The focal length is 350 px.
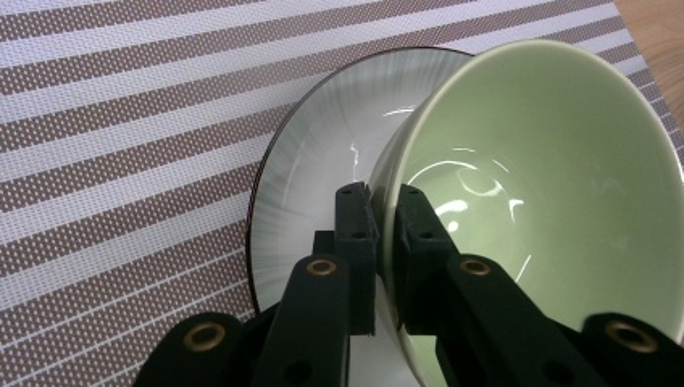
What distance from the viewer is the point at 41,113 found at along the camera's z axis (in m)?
0.139

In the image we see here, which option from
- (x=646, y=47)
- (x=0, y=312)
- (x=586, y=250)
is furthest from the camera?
(x=646, y=47)

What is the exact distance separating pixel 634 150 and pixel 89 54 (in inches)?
9.28

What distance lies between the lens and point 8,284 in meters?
0.126

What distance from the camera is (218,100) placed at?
16.1 cm

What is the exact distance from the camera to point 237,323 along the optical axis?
2.43 inches

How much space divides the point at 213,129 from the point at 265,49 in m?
0.050

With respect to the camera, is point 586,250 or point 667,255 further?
point 586,250

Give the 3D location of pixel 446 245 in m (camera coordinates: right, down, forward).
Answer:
(0.023, 0.011, 0.077)

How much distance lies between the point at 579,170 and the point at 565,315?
0.071 meters

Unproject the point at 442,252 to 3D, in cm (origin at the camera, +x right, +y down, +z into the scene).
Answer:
(2.2, 1.3, 7.7)

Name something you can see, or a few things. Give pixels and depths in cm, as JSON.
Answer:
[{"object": "pale green ceramic bowl", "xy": [534, 212], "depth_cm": 18.5}]

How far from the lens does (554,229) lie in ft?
0.594

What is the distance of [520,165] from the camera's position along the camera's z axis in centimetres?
18.2

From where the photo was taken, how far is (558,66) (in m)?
0.130

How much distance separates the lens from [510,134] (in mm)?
174

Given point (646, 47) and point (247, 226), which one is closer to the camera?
point (247, 226)

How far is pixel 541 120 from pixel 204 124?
157 millimetres
